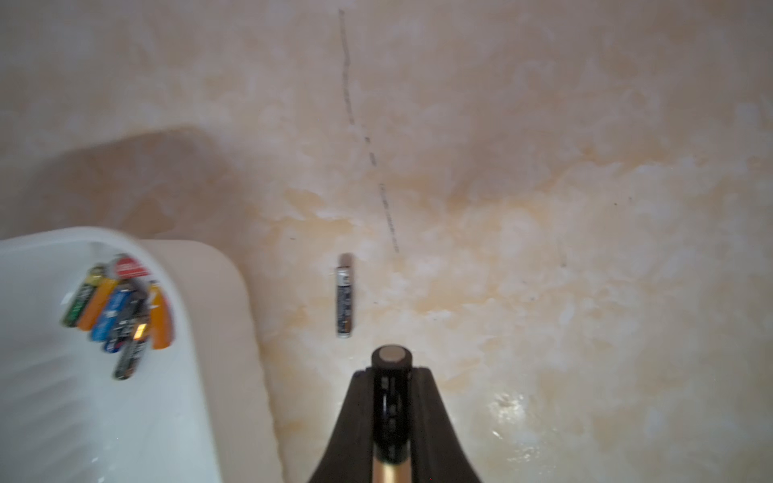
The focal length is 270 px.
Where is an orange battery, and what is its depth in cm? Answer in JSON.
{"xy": [92, 310], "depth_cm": 18.4}
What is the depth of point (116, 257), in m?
0.186
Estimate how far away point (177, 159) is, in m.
0.186
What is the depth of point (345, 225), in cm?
17.9
